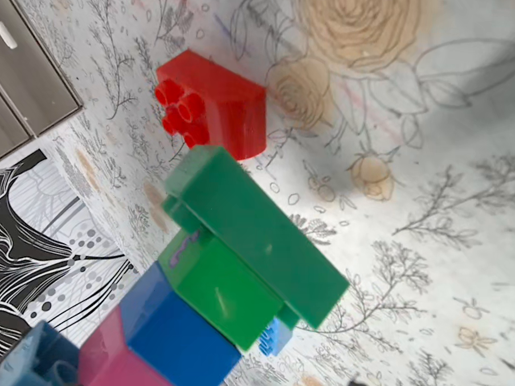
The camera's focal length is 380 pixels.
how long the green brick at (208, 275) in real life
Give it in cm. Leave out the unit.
4.0
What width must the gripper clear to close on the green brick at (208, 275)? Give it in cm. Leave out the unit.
1.9
